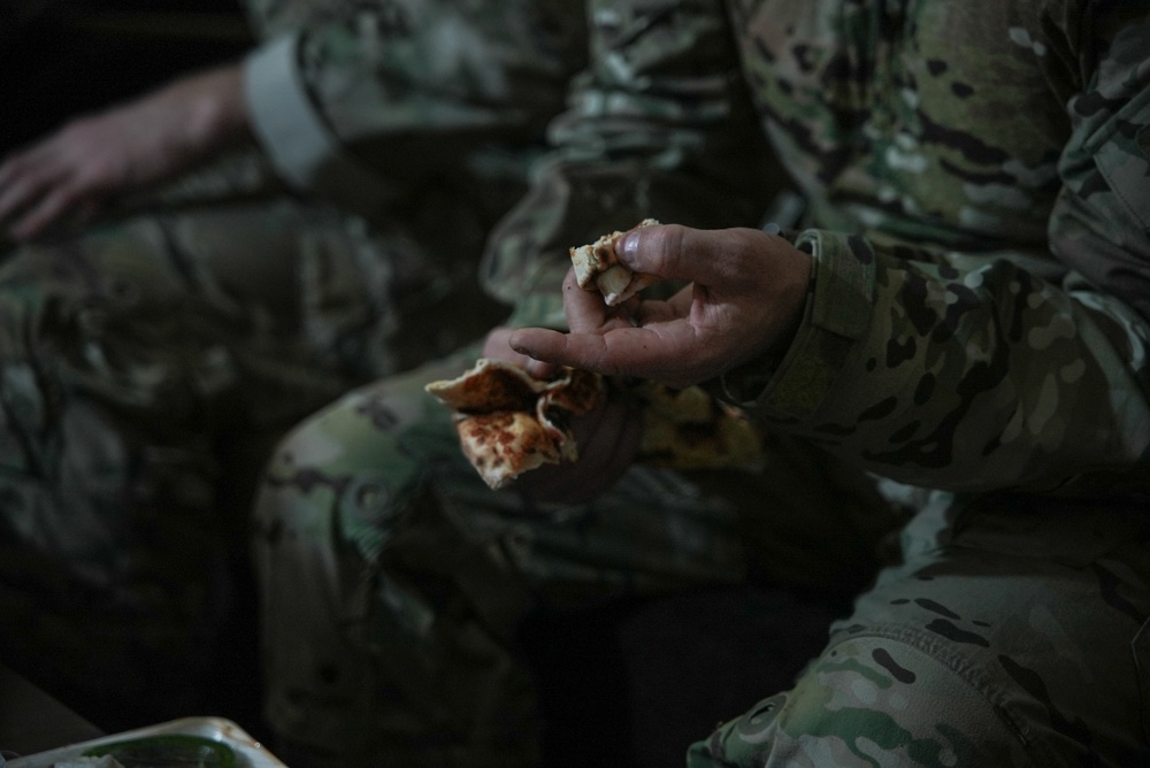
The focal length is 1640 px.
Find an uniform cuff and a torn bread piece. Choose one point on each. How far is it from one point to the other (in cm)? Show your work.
Uniform cuff: at (814, 331), depth ~ 87.2 cm
Torn bread piece: at (514, 415), depth ~ 92.6 cm
Difference across the image ~ 16.8 cm
Depth difference = 92.6 - 87.2 = 5.4 cm
Distance = sqrt(difference across the image**2 + depth difference**2) = sqrt(16.8**2 + 5.4**2) = 17.6 cm
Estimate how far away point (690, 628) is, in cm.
112.4
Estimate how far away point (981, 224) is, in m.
1.01
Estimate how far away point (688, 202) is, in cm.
118.5
